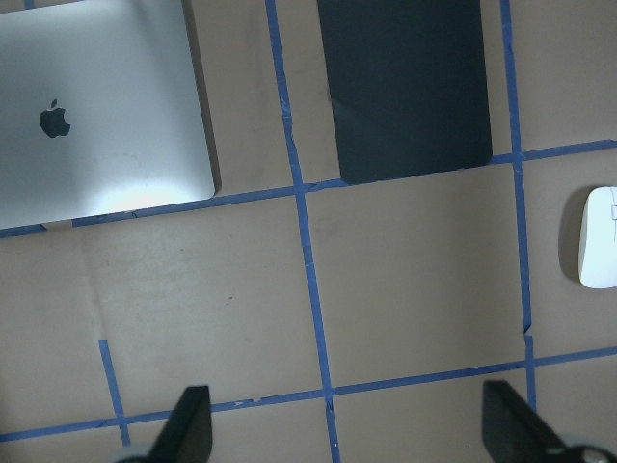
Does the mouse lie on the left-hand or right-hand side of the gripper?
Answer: right
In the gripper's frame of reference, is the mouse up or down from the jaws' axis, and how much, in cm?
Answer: 2.6 cm up
